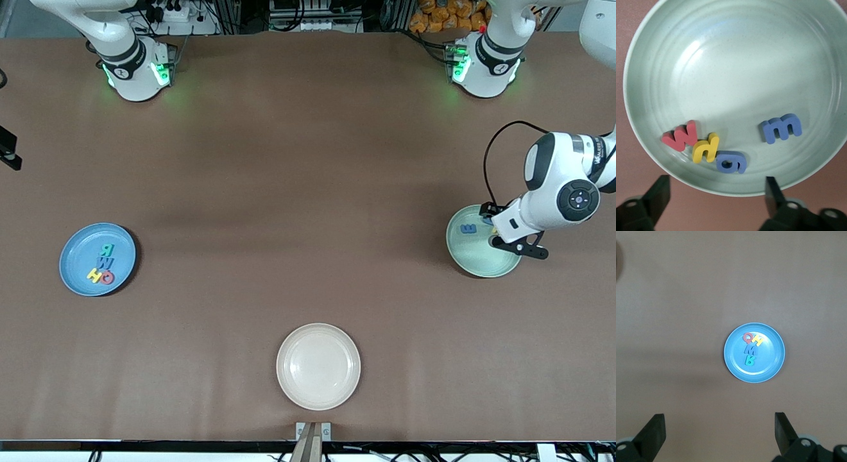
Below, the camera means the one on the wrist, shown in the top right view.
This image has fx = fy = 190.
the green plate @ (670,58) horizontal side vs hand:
Left
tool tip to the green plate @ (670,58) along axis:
0.8 cm
